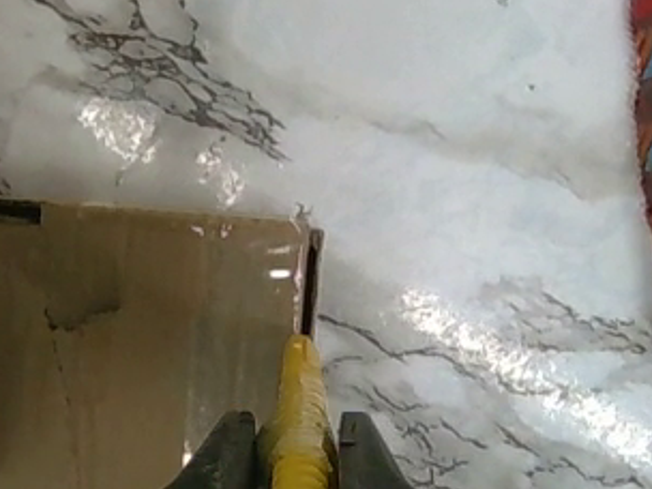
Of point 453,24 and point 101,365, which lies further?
point 453,24

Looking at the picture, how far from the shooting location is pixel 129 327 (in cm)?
19.2

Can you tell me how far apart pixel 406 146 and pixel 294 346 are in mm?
94

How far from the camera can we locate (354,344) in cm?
25.6

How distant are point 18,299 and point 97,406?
3.0cm

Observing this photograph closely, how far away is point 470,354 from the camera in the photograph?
0.844 feet

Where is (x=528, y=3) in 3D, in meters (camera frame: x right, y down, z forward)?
(0.061, -0.072, 0.261)

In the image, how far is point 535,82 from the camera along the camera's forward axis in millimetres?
260

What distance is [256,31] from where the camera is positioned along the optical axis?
0.842 feet

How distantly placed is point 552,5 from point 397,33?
48 millimetres

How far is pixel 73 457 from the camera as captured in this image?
191 mm

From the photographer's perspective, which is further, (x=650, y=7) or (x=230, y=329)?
(x=650, y=7)

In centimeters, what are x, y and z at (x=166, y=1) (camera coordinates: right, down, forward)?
(-4.7, -7.1, 25.6)

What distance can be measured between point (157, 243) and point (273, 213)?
0.224 ft

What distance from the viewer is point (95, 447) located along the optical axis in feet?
0.63

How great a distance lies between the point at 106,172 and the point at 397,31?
97 mm

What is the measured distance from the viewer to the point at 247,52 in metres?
0.26

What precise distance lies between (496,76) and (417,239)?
0.06 m

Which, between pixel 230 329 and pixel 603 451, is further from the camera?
pixel 603 451

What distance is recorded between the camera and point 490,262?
0.847 ft

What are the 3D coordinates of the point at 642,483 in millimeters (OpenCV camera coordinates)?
(100, 75, 259)
